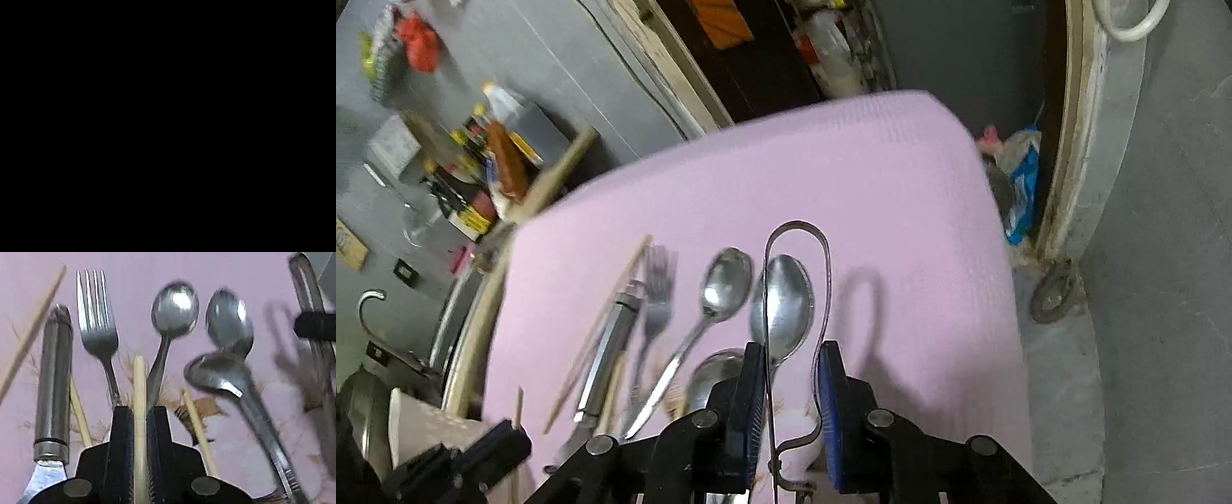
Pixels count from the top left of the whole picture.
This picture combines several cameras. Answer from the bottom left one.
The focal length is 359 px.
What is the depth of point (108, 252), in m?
0.297
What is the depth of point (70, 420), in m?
0.202
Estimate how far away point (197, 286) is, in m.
0.288
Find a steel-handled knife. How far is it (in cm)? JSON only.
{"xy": [53, 381], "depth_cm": 21.5}
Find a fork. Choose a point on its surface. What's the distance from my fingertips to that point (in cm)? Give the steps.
Where the fingertips would meet: pixel (136, 420), depth ≈ 13.1 cm
Fork: pixel (98, 329), depth ≈ 24.9 cm
Ahead = object depth - fingertip depth = 24.9 - 13.1 = 11.8 cm
Right of the fingertips ≈ -2.7 cm
Down from the fingertips ≈ -3.3 cm
Straight-line distance = sqrt(ahead^2 + right^2 + down^2) = sqrt(11.8^2 + (-2.7)^2 + (-3.3)^2) = 12.5 cm
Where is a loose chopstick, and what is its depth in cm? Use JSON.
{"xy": [5, 386], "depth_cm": 20.8}
